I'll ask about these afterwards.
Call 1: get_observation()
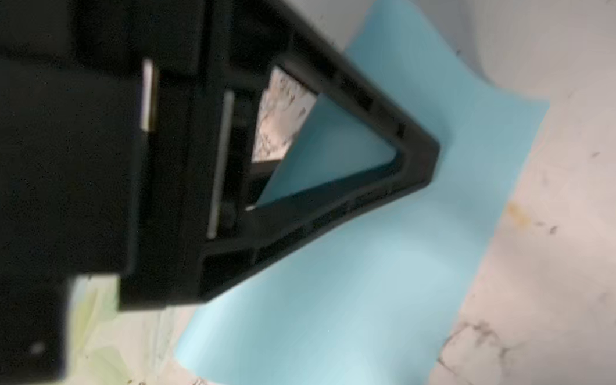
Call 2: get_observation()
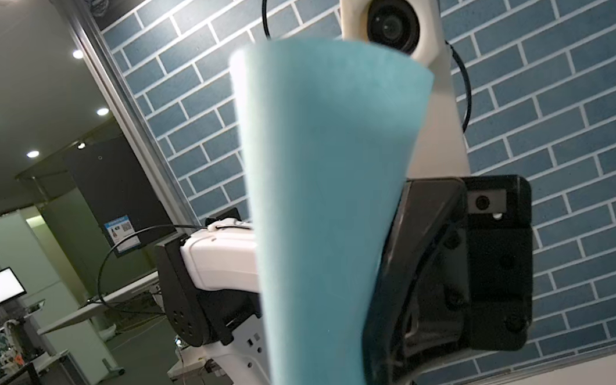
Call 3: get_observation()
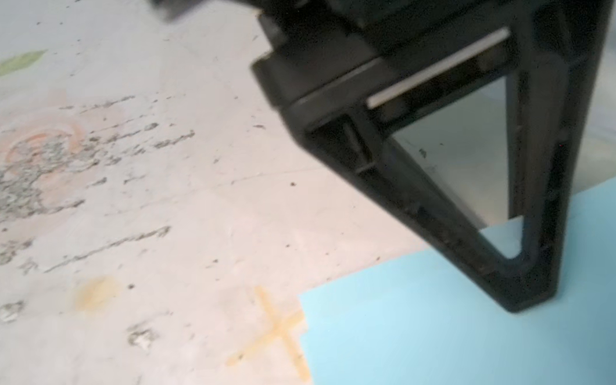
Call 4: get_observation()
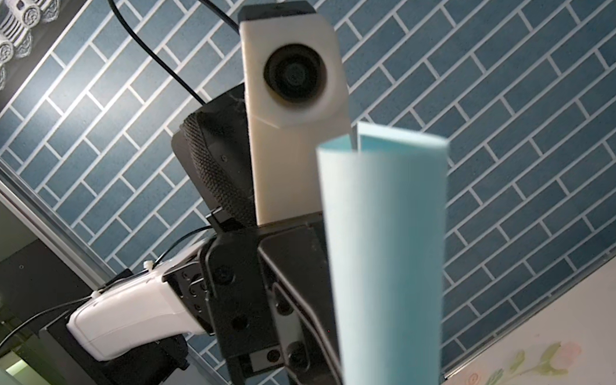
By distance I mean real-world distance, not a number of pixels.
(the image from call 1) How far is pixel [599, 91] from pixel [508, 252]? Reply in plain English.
The distance is about 5.2 cm.
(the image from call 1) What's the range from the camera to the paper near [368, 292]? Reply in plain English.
I'd say 12.2 cm.
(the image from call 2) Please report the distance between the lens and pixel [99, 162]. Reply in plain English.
It's about 90.2 cm away.
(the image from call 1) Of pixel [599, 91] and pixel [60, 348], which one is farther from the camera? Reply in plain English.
Pixel [599, 91].
